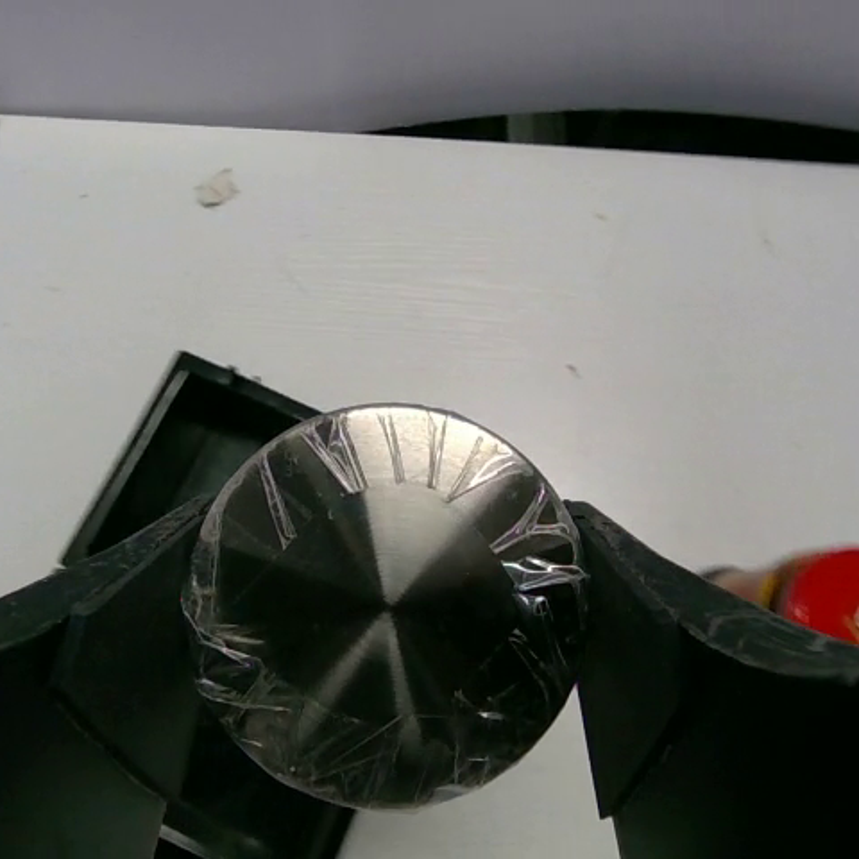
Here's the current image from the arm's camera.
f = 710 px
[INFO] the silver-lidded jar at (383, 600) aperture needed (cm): 6.4
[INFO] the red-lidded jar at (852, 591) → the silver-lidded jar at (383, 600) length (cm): 26.2
